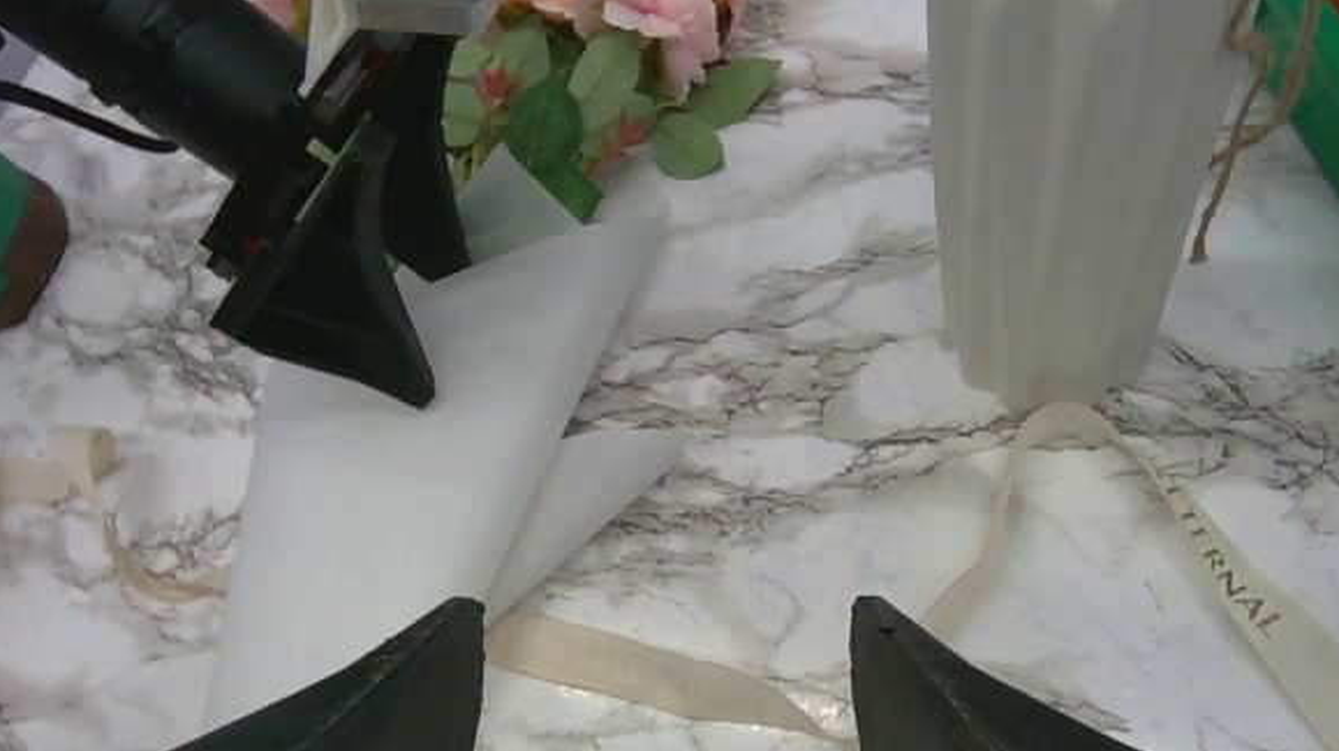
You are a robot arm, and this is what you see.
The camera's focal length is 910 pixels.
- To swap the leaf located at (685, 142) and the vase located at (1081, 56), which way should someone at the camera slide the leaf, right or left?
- Right.
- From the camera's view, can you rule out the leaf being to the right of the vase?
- Yes.
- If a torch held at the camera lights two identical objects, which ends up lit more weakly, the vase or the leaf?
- The leaf.
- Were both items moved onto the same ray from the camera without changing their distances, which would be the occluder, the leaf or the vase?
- The vase.
